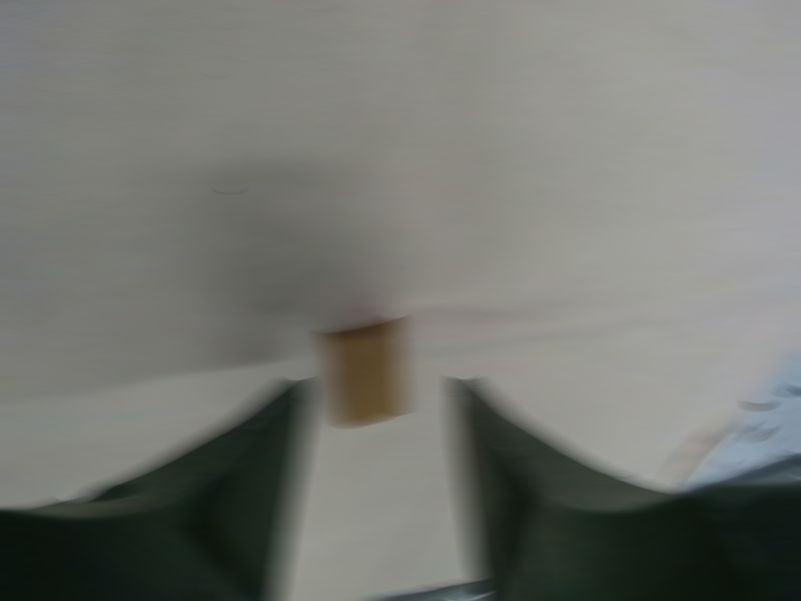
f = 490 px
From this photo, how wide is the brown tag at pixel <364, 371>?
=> 0.025 m
